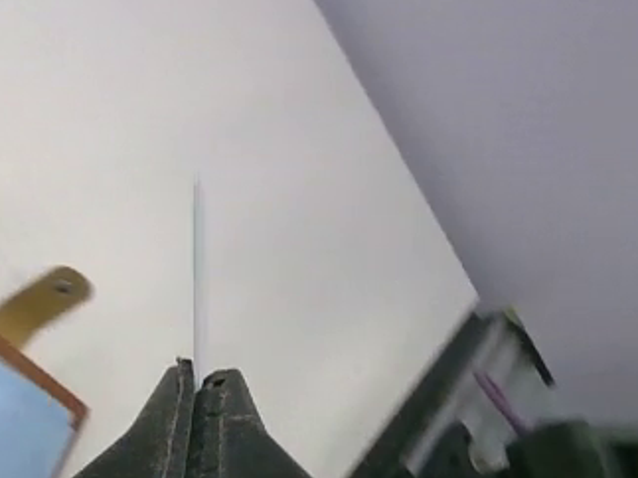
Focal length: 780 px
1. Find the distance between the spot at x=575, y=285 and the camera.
Its depth is about 754 millimeters.
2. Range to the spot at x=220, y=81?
Looks like 563 millimeters.
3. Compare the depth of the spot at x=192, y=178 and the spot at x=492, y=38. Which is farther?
The spot at x=492, y=38, by depth.
